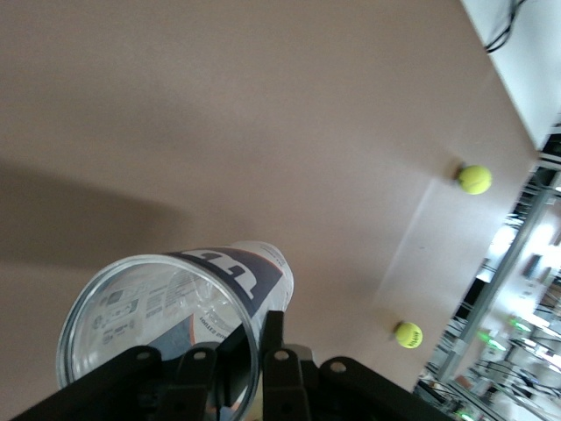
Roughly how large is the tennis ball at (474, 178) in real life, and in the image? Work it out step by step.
Real size: about 6.7 cm
Endpoints: (474, 166), (474, 194)
Size in pixels = 194 - 166 = 28 px
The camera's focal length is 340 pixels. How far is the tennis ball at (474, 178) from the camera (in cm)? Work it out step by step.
Depth = focal length * real size / size in pixels = 340 * 6.7 / 28 = 81.4 cm
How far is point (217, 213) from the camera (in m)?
0.384
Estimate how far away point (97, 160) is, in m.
0.279
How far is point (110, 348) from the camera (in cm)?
18.2
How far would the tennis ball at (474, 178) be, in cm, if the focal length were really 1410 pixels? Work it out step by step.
Depth = focal length * real size / size in pixels = 1410 * 6.7 / 28 = 337.4 cm
